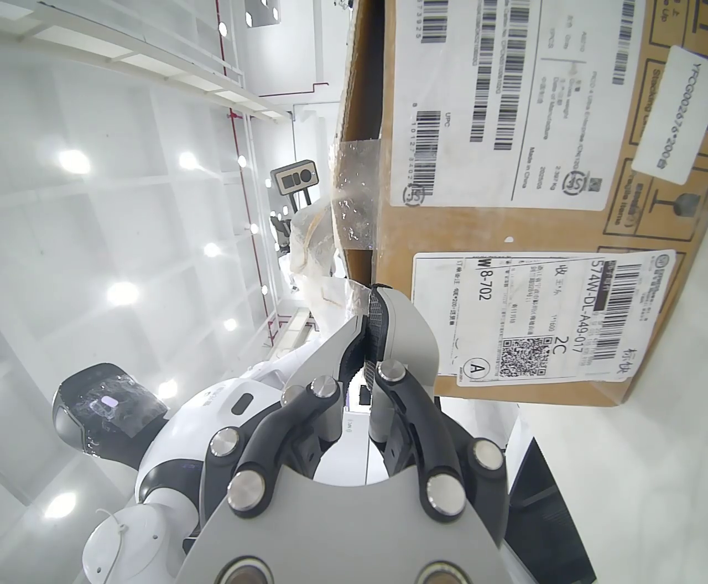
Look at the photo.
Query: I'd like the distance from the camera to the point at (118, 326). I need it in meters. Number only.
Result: 3.210
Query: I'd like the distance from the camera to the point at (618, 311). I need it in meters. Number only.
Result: 0.134
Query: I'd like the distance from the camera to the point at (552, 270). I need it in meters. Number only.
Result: 0.129
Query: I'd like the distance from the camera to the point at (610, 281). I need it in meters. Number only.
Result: 0.128
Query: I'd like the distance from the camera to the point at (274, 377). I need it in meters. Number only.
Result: 0.711
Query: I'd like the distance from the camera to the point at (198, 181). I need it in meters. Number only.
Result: 4.136
